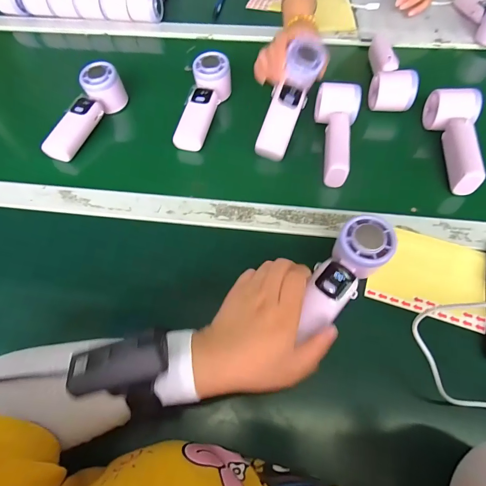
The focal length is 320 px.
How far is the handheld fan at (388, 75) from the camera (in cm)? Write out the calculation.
Endpoints: (380, 34), (380, 111)
Physical span ≈ 12.5 cm
Span in the image = 111 − 34 = 77 px
Depth = focal length × physical span ÷ span in the image = 320 × 12.5 ÷ 77 = 51.9 cm
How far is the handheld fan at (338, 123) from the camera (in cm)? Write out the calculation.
Endpoints: (344, 82), (327, 187)
Physical span ≈ 14.6 cm
Span in the image = √((344 − 327)² + (187 − 82)²) = 106 px
Depth = focal length × physical span ÷ span in the image = 320 × 14.6 ÷ 106 = 44.1 cm
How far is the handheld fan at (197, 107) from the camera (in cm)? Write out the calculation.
Endpoints: (219, 52), (192, 152)
Physical span ≈ 15.9 cm
Span in the image = √((219 − 192)² + (152 − 52)²) = 104 px
Depth = focal length × physical span ÷ span in the image = 320 × 15.9 ÷ 104 = 48.9 cm
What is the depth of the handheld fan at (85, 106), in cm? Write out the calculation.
Endpoints: (118, 73), (41, 150)
Physical span ≈ 16.5 cm
Span in the image = √((118 − 41)² + (150 − 73)²) = 109 px
Depth = focal length × physical span ÷ span in the image = 320 × 16.5 ÷ 109 = 48.4 cm
